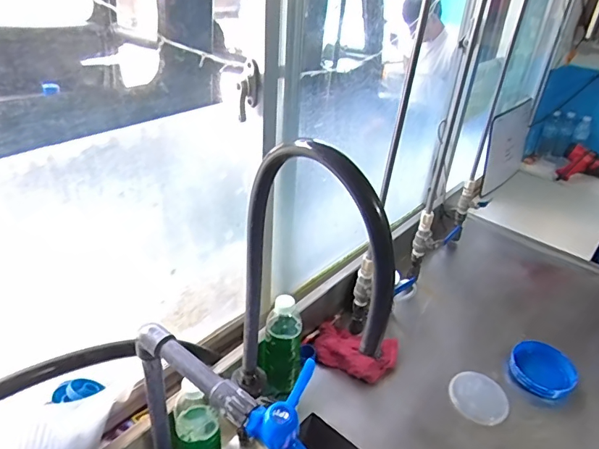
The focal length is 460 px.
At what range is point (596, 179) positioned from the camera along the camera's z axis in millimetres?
1678

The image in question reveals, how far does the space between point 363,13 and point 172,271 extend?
2399mm

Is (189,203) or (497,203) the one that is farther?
(497,203)

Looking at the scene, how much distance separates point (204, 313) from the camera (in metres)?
0.87

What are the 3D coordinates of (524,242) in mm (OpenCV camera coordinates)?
(650, 53, 1293)

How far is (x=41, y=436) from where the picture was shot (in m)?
0.55

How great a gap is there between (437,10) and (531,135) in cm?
95.2

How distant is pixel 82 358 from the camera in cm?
55.4

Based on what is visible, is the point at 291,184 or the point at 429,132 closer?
the point at 291,184

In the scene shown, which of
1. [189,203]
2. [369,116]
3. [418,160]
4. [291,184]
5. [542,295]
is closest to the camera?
[189,203]

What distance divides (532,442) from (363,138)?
2.145ft

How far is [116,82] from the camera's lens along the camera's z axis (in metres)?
0.57

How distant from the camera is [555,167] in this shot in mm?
1797

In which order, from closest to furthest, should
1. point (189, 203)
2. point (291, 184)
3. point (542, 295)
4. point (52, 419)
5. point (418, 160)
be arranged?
point (52, 419), point (189, 203), point (291, 184), point (542, 295), point (418, 160)

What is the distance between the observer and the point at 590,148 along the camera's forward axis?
6.179ft

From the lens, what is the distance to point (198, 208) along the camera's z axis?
77.7cm

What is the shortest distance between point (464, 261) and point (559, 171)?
0.82 metres

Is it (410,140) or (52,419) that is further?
(410,140)

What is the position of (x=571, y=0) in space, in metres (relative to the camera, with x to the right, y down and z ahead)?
(1.003, -0.828, 1.648)

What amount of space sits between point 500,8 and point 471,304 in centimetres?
137.1

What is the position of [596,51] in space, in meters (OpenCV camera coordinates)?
(1.149, -0.672, 1.723)

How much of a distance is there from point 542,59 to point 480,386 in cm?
126.9

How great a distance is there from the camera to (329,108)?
856 millimetres
